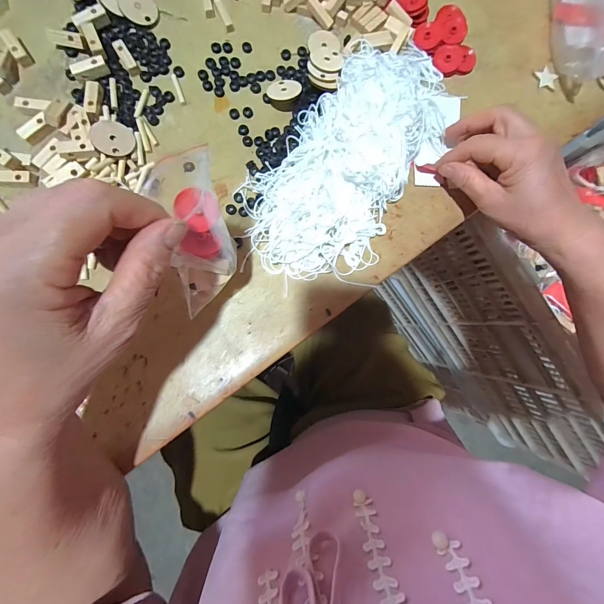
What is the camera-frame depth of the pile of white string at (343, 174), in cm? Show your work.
Edges: (436, 67), (268, 273)
Actual span across the view ~ 25.4 cm
Span in pixels = sqrt((436 - 268)**2 + (273 - 67)**2) = 266 px
Focal length ~ 300 px
Depth = focal length * actual span / span in pixels = 300 * 25.4 / 266 = 28.6 cm
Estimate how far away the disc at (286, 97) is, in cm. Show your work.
Edges: (265, 93), (301, 93)
Actual span across the view ~ 3.6 cm
Span in pixels = 301 - 265 = 36 px
Depth = focal length * actual span / span in pixels = 300 * 3.6 / 36 = 30.0 cm
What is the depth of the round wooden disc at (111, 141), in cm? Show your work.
Edges: (88, 137), (135, 137)
Actual span across the view ~ 4.3 cm
Span in pixels = 135 - 88 = 47 px
Depth = focal length * actual span / span in pixels = 300 * 4.3 / 47 = 27.4 cm
